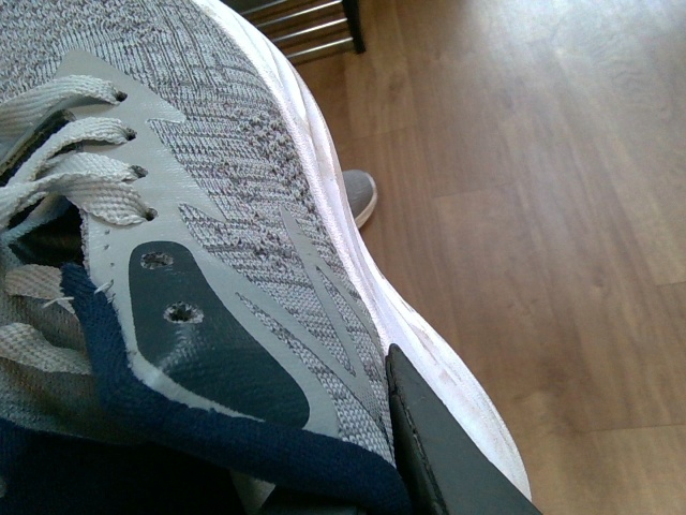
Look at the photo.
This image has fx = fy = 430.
How much distance separates the camera from the spot at (x=608, y=377) in centimeters? -> Depth: 46.4 cm.
For this image, determine the depth of the raised sneaker at (x=226, y=173). [centimeters] -> Its depth is about 8.8 cm.
I'd like to know which is nearer the camera: the spot at (x=356, y=421) or the spot at (x=396, y=368). -> The spot at (x=356, y=421) is closer.
Which is the closer of the two, the spot at (x=563, y=409) or the spot at (x=278, y=400)? -> The spot at (x=278, y=400), it seems.
